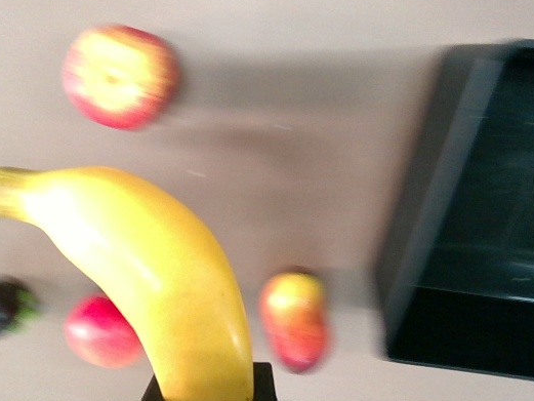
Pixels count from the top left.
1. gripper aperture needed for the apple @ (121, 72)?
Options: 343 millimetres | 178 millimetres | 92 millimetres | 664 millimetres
92 millimetres
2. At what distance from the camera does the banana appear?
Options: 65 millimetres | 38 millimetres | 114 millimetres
114 millimetres
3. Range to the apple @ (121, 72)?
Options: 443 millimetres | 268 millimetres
268 millimetres
